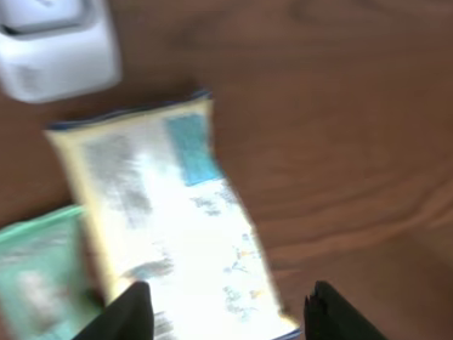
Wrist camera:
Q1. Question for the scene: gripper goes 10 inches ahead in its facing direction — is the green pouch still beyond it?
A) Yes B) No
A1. B)

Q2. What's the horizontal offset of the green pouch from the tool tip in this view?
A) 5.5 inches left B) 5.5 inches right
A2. A)

